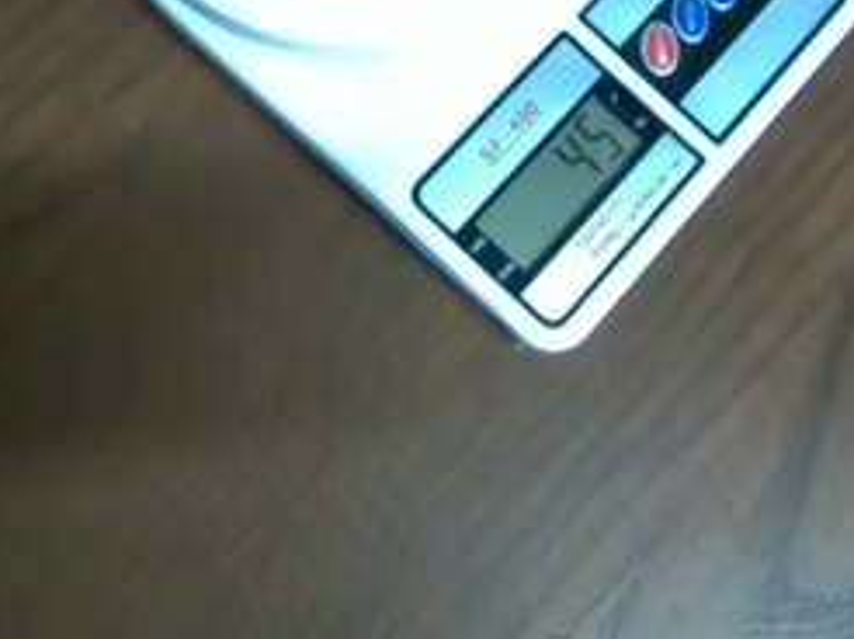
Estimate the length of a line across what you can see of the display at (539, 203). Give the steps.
Real span ≈ 5.0 cm
Edge pixels: (498, 249), (615, 121)
Span in the image = √((615 − 498)² + (249 − 121)²) = 173 px
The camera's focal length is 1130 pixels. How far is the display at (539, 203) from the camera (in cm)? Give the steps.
Depth = focal length × real span ÷ span in the image = 1130 × 5.0 ÷ 173 = 32.7 cm
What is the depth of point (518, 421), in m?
0.309
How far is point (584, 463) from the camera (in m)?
0.306
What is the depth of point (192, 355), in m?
0.311
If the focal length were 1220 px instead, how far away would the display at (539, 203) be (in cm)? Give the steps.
Depth = focal length × real span ÷ span in the image = 1220 × 5.0 ÷ 173 = 35.3 cm
